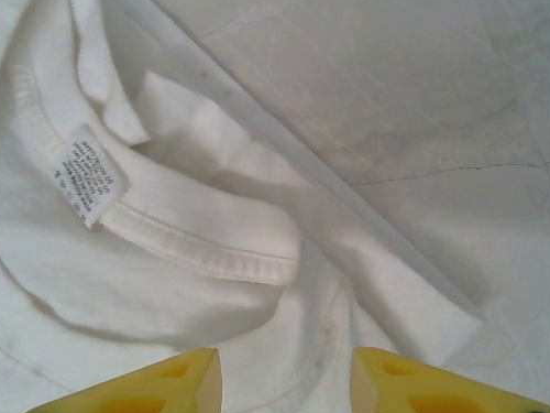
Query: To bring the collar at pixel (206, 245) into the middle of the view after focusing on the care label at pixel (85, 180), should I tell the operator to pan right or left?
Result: right
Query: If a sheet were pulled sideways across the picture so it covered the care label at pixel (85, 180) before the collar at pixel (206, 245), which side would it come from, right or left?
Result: left
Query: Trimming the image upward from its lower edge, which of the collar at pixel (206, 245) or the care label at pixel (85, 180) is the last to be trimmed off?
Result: the care label
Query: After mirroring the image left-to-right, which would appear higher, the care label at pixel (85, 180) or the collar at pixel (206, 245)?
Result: the care label
